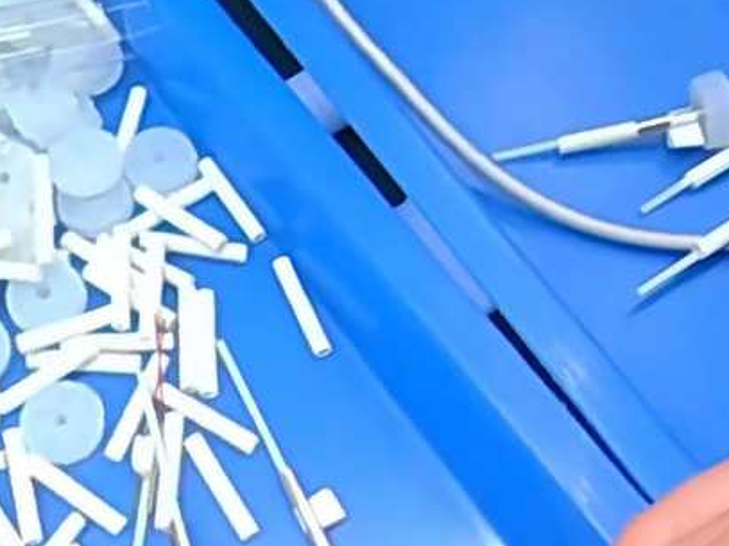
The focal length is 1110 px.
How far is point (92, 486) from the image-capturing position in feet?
0.901

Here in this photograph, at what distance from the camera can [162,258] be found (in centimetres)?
30.2

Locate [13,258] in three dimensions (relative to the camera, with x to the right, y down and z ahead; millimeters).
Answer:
(-94, -4, 292)

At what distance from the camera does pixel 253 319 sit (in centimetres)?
29.9

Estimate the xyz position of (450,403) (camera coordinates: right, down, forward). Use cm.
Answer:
(2.2, 3.4, 28.7)

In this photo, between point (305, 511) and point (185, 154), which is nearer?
point (305, 511)

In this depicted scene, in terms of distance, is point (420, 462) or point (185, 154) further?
point (185, 154)

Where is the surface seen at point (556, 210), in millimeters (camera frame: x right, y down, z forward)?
(51, -17, 300)

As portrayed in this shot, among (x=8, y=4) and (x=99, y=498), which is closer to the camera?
(x=99, y=498)

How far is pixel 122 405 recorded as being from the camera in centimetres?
28.4

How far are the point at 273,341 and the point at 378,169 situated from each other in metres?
0.054

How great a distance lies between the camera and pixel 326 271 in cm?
30.4

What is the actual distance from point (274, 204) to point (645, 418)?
0.116m

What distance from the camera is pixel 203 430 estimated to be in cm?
28.1

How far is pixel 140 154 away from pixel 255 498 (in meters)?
0.106

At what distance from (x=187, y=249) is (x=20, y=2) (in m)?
0.091

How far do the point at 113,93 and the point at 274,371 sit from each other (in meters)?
0.102

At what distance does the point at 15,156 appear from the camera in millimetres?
306

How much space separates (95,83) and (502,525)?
0.173 metres

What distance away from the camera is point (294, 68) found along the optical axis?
0.989 ft

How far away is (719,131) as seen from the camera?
309mm
